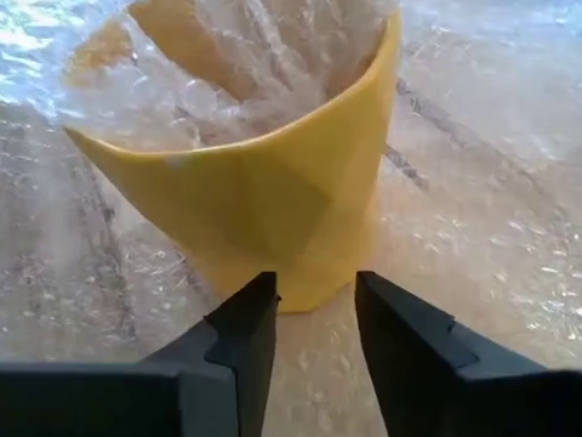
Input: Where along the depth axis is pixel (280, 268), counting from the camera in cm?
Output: 12.6 centimeters.
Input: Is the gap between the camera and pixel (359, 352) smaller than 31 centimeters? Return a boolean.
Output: True
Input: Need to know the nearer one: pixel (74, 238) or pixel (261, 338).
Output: Pixel (261, 338).
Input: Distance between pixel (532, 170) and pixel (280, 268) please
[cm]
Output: 13.4 centimeters.
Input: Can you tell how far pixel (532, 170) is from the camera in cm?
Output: 18.3 centimeters.
